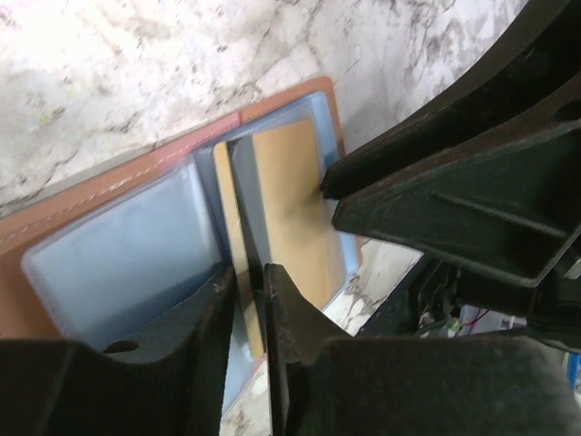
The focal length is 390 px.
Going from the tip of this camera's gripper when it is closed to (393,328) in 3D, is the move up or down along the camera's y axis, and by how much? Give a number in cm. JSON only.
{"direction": "down", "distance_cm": 6.3}

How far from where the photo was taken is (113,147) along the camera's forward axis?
0.110 metres

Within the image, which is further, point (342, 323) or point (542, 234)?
point (342, 323)

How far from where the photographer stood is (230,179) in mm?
135

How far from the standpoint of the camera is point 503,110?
0.543ft

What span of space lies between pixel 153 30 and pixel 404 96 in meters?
0.187

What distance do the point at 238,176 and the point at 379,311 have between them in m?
0.180

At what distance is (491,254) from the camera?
158 millimetres

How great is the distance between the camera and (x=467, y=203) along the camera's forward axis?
0.144 m

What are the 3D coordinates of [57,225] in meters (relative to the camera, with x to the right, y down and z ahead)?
(-0.059, 0.002, 0.096)

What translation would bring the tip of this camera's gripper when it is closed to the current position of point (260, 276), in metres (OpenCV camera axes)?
(0.004, 0.002, 0.002)

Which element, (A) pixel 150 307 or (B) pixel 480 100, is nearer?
(A) pixel 150 307

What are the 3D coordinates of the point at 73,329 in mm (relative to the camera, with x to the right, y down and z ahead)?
(-57, 29, 98)

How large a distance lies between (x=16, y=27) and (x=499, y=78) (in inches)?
6.40

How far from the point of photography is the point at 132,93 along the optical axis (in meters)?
0.113

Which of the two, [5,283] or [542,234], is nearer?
[5,283]

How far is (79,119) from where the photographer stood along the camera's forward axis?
102 millimetres

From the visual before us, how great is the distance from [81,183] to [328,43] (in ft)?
0.443

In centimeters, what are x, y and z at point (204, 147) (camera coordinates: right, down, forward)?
(-2.9, -2.4, 13.1)

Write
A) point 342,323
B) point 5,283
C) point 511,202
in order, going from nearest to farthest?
point 5,283
point 511,202
point 342,323

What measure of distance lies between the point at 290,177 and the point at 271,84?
3.9 cm

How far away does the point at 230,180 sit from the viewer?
5.32 inches

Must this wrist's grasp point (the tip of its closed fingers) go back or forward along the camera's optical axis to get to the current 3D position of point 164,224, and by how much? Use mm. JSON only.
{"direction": "back", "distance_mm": 30}

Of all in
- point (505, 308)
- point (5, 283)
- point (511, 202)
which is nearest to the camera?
point (5, 283)

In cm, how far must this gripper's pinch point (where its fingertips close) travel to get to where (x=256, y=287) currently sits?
0.7

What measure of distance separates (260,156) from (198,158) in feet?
0.083

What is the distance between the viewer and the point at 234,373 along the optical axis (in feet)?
0.478
